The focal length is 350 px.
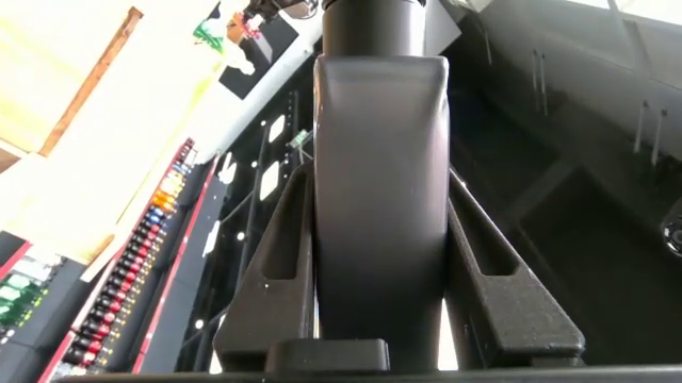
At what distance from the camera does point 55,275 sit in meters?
2.210

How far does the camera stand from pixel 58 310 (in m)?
2.127

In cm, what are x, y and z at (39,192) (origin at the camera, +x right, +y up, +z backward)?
(-55.9, -0.2, -63.8)

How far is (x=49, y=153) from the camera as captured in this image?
588mm

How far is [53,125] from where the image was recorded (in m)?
0.566

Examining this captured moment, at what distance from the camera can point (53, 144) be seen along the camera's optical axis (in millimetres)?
581

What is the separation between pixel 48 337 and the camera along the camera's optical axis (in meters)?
2.021

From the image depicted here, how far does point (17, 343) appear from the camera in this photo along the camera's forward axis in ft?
6.259

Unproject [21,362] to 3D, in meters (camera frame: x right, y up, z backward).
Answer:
(-1.743, -0.938, -1.883)

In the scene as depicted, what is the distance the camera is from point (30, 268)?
2.119 metres

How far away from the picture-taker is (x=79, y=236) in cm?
69.7

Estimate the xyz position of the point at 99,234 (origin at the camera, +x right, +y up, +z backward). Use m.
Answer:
(-0.495, -0.090, -0.706)
